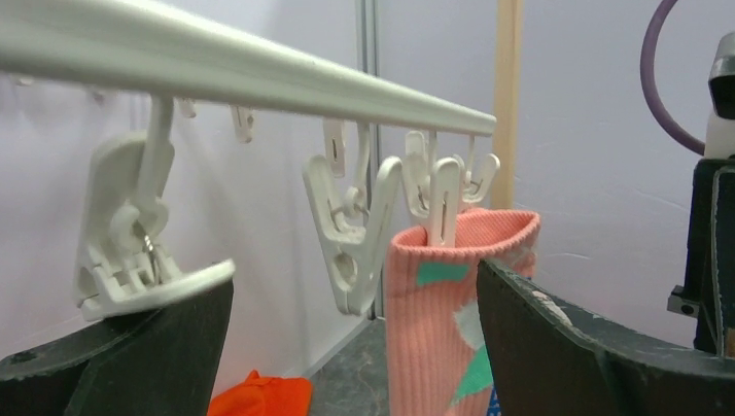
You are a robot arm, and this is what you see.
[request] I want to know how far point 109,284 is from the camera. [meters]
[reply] 0.087
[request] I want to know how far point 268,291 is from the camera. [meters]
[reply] 0.645
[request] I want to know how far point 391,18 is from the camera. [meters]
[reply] 0.783
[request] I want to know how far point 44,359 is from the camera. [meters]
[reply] 0.071
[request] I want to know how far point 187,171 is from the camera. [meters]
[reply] 0.509
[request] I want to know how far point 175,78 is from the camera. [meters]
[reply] 0.070
